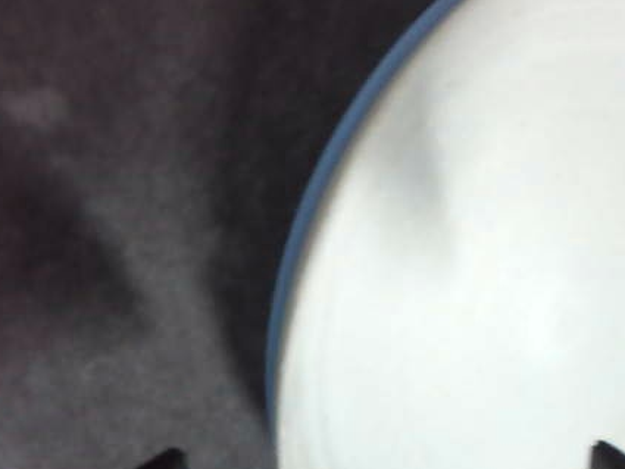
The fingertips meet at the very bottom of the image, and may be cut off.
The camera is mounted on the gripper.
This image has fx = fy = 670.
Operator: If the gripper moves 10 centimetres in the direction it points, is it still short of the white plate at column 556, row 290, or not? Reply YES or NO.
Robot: NO
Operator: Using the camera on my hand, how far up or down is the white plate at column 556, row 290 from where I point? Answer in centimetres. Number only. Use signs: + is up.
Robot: 0.8
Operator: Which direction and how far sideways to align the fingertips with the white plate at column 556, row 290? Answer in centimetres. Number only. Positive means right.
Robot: 4.6
